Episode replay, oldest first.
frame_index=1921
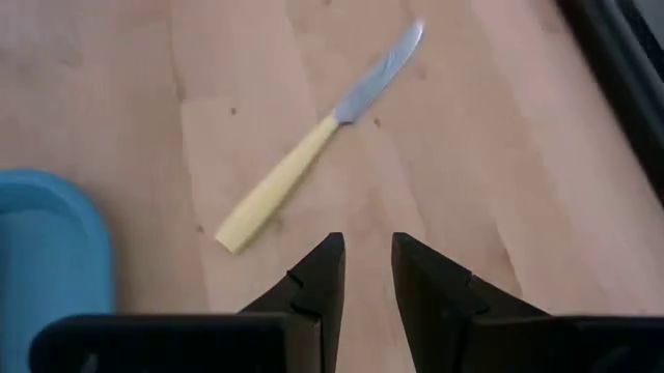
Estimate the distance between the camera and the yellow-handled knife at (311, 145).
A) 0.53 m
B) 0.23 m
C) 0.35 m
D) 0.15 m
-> B)
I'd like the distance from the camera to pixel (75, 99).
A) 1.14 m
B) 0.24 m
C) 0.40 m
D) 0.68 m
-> B)
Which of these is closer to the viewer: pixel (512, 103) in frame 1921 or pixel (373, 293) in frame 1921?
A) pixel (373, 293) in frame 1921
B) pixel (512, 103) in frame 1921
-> A)
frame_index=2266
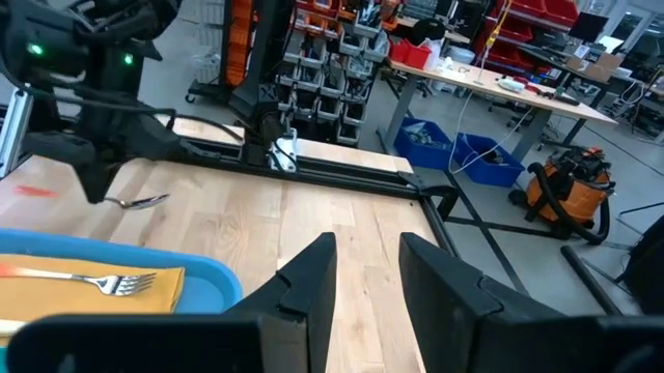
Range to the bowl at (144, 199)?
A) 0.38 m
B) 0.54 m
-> B)
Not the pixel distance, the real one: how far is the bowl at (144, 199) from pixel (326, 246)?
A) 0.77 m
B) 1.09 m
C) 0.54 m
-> C)
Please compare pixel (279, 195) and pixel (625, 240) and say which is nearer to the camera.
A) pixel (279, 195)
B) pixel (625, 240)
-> A)
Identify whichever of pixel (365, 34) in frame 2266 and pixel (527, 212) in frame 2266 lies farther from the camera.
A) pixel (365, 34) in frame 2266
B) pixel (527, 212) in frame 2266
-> B)
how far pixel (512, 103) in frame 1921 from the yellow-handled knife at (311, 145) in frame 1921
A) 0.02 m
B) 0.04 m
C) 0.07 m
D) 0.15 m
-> D)
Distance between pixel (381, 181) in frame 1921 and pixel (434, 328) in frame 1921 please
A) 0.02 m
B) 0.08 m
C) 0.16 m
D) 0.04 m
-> C)
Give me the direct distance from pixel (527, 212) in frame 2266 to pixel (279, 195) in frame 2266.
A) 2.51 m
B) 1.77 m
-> A)
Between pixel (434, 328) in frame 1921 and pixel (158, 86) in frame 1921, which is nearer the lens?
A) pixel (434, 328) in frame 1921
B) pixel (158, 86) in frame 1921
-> A)
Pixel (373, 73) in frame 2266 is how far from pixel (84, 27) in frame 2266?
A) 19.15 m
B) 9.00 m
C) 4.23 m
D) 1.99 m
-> D)
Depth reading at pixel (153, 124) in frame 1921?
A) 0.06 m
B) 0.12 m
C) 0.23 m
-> C)
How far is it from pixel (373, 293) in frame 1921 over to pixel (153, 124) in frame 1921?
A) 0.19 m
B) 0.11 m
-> A)
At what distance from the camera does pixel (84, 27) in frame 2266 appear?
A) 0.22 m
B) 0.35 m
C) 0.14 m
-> B)
